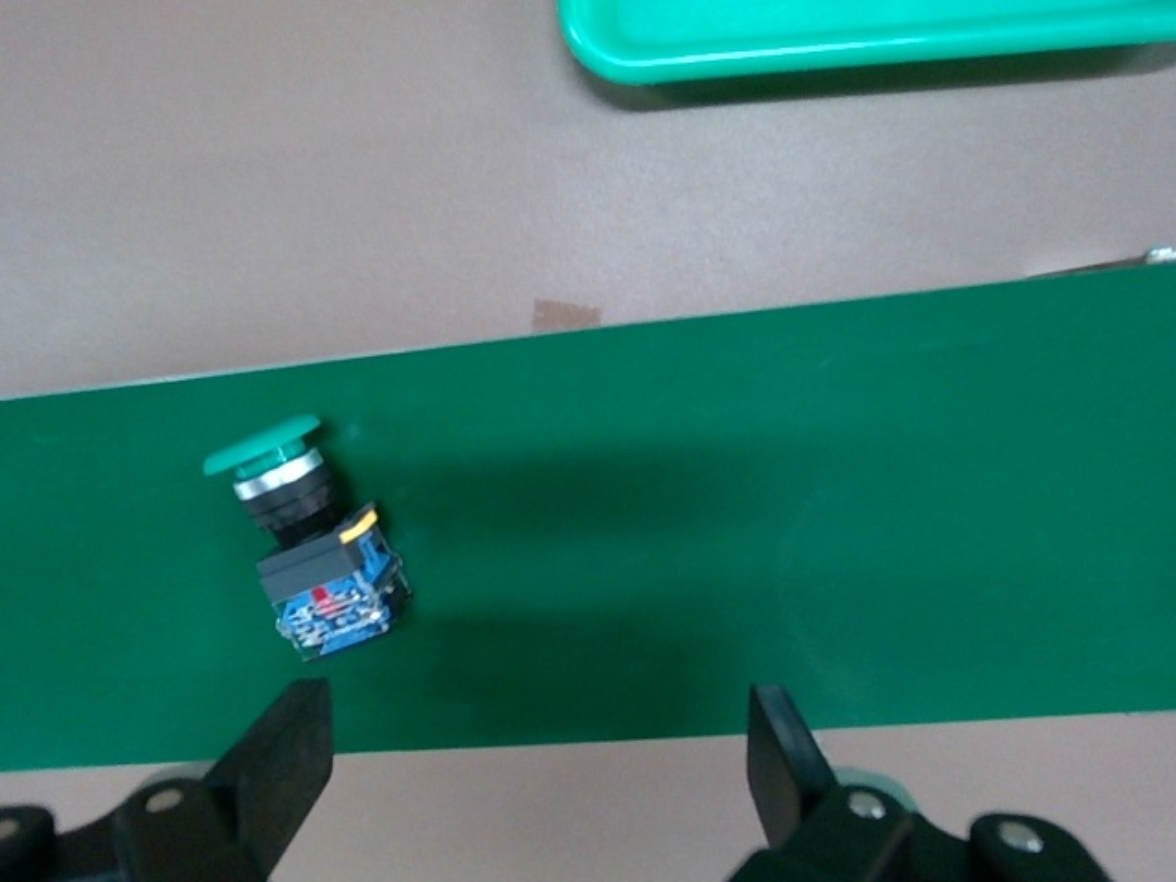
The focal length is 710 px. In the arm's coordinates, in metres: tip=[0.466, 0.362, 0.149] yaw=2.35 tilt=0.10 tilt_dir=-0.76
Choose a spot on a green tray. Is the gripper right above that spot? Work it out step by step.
Green tray: pixel (631, 41)
Spot straight below the gripper: (584, 584)
Gap right in the picture ≈ 0.015 m
Gap up in the picture ≈ 0.203 m
Picture right, in the arm's axes = (cos(yaw), sin(yaw)) = (cos(2.35), sin(2.35)) = (-0.703, 0.711)
Picture up, in the arm's axes = (-sin(yaw), cos(yaw)) = (-0.711, -0.703)
Move = gap right × picture right + gap up × picture up = 0.015 × (-0.703, 0.711) + 0.203 × (-0.711, -0.703) = (-0.155, -0.132) m
New position = tip + move = (0.466, 0.362) + (-0.155, -0.132) = (0.311, 0.230) m
Length of the move = √((-0.155)² + (-0.132)²) = 0.204 m
Lined up (within 0.02 m)? 0.204 ≥ 0.02, so no
